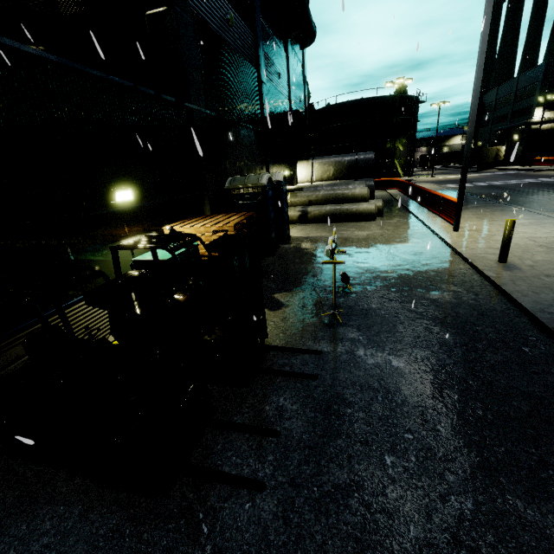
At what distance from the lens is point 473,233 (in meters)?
10.8

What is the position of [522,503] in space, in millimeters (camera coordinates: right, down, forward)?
(2282, 2105, 2576)

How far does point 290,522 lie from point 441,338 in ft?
12.8

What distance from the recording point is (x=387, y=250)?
1012 centimetres

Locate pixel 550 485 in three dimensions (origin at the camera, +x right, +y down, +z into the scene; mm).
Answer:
(2664, 2024, 2693)

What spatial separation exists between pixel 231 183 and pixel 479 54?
30.3 ft

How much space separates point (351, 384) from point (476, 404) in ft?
5.22

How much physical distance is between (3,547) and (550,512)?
506 centimetres

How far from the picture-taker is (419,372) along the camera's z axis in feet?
13.9

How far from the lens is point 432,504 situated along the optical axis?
2631 mm

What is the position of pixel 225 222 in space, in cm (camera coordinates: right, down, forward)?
(-129, -136, 695)

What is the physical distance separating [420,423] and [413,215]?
576 inches

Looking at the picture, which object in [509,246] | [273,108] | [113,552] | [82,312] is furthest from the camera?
[273,108]

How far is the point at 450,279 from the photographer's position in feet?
24.1

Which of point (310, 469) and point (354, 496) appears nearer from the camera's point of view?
point (354, 496)

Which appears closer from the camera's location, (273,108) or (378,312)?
(378,312)

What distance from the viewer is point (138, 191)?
22.0 ft

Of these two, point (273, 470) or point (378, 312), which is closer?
point (273, 470)

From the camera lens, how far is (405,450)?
3.14m

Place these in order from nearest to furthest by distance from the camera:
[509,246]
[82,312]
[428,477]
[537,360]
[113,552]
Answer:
[113,552] < [428,477] < [537,360] < [82,312] < [509,246]

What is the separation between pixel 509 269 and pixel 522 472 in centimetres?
607

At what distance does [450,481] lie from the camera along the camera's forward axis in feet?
9.18

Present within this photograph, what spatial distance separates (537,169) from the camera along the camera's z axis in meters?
37.7
